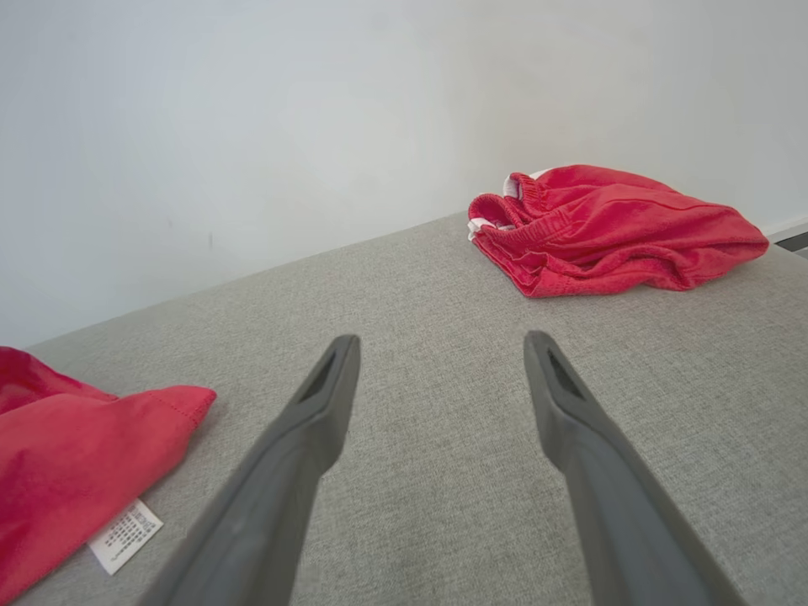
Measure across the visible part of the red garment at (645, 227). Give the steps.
Real span ≈ 20.0 cm
Edges: (469, 235), (750, 223)
Apparent span = √((750 - 469)² + (235 - 223)²) = 281 px
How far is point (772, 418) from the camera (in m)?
0.17
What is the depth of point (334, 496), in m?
0.18
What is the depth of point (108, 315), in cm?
54.3
